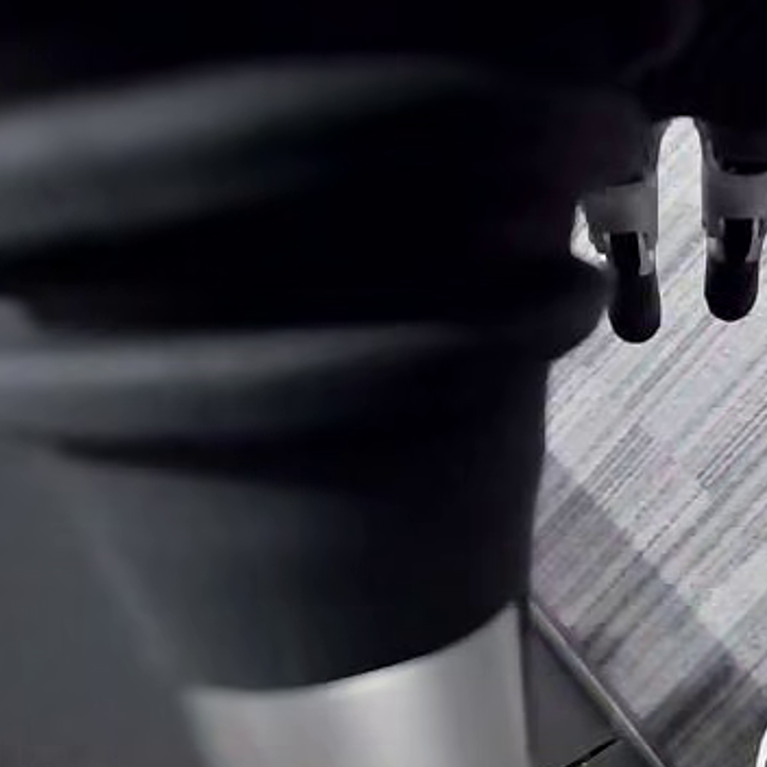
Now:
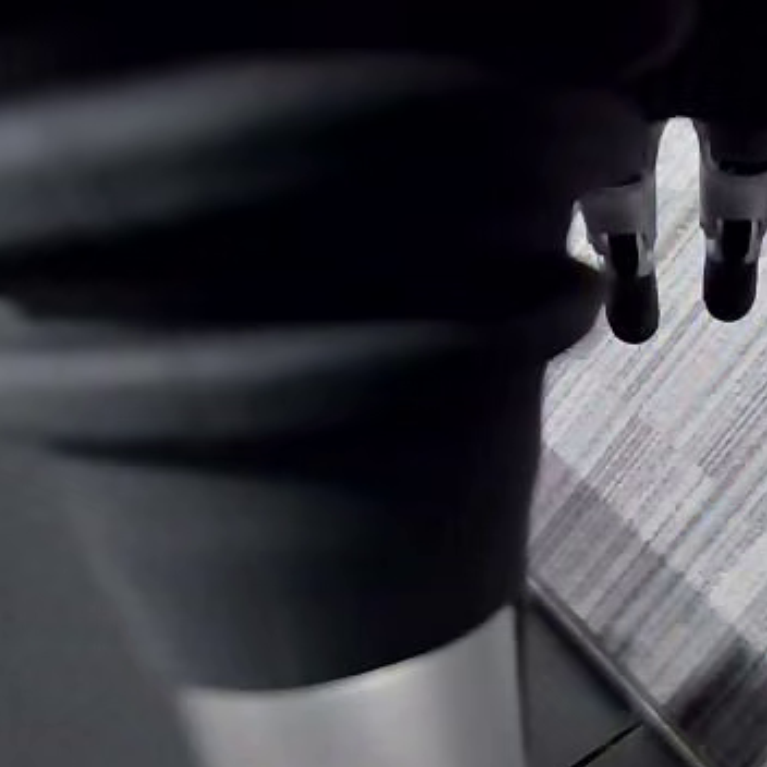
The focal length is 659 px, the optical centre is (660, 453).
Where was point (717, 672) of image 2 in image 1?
[702, 687]
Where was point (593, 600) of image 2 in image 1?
[583, 606]
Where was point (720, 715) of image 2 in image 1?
[701, 731]
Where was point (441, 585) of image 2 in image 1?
on the gripper
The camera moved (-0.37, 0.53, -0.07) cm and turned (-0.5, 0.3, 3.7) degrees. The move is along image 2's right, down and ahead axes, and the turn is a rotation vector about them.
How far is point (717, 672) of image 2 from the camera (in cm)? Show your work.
In image 1: (702, 687)
Lens distortion: small
Corrected for the turn = (702, 687) rotated by (0.5, -0.3, -3.7) degrees = (713, 677)
Disparity in y = 677 - 672 = 5 px, too small to triangulate
Depth: about 62.2 cm
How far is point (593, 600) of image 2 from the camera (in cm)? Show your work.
In image 1: (583, 606)
Lens distortion: small
Corrected for the turn = (583, 606) rotated by (0.5, -0.3, -3.7) degrees = (589, 605)
Disparity in y = 605 - 600 = 5 px, too small to triangulate
Depth: about 66.9 cm
